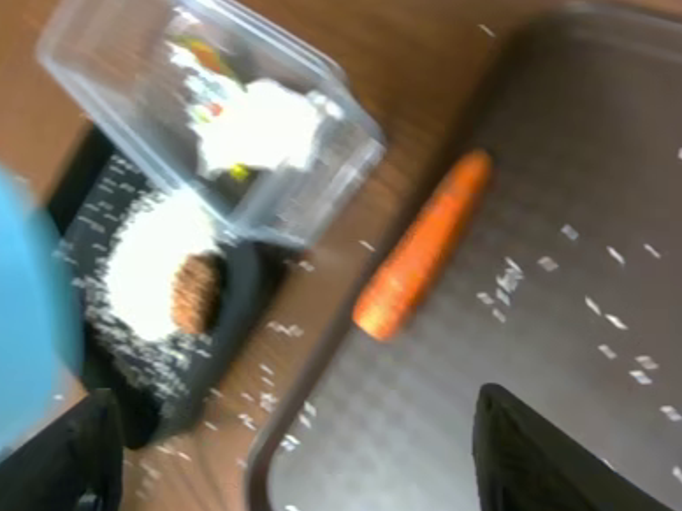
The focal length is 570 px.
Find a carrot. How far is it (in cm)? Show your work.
Location: (403, 278)
Edge pixels: (367, 331), (486, 153)
Size in pixels = √((486 - 367)² + (331 - 153)²) = 214 px
Actual size ≈ 13.6 cm
Depth = focal length · actual size / size in pixels = 570 · 13.6 / 214 = 36.2 cm
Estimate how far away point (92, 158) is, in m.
0.562
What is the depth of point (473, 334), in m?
0.347
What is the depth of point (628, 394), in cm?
29.9
